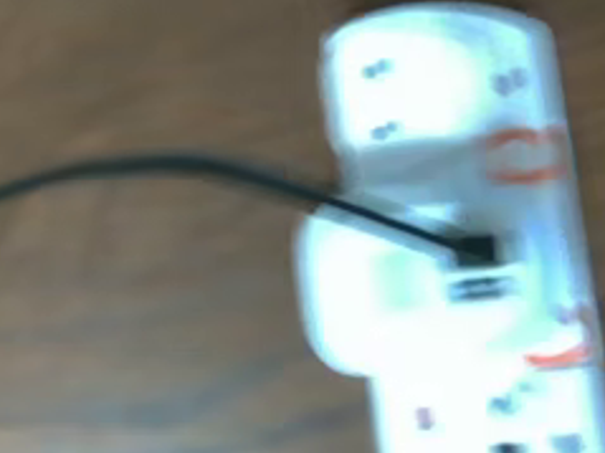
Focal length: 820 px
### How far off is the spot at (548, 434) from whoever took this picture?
10.2 inches.

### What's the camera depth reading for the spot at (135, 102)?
11.5 inches.

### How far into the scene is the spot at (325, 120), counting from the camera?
11.3 inches.

